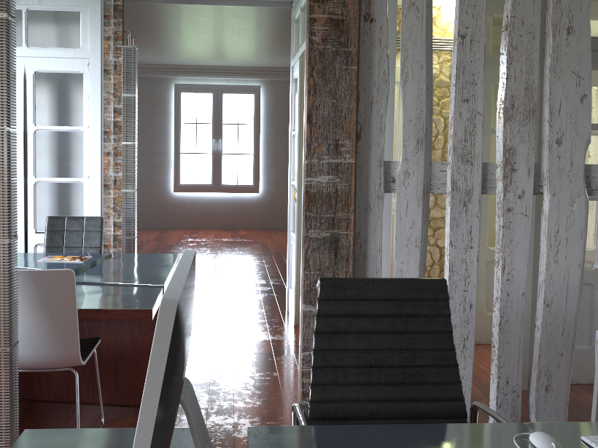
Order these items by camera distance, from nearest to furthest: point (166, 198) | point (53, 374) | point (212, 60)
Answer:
point (53, 374) → point (212, 60) → point (166, 198)

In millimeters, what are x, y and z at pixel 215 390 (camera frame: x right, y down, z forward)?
(-498, 993, 3879)

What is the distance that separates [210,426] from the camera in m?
3.38

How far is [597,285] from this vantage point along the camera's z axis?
4.13m

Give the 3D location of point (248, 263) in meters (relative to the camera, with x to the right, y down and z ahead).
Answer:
(-0.66, 0.51, 8.35)

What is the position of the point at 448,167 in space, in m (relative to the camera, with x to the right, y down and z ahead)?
(0.55, -0.21, 2.40)

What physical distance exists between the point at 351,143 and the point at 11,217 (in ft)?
4.14

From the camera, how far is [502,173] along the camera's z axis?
2411mm

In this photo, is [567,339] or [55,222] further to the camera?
[55,222]

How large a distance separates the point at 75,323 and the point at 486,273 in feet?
10.6

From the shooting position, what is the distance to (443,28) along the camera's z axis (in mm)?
5851

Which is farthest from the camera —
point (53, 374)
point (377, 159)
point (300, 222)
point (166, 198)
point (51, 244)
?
point (166, 198)

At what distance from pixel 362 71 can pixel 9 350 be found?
1622 mm

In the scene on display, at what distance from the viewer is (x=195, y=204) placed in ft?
39.2

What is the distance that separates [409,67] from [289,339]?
10.0 feet

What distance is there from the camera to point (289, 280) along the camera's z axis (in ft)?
18.9

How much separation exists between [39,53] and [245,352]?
295 centimetres

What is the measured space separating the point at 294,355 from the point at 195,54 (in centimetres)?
691

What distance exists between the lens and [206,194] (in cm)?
1196

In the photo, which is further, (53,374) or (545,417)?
(53,374)

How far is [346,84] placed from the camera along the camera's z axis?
227 centimetres

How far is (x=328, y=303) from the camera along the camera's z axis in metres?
2.04

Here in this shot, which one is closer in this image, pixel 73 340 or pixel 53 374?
pixel 73 340
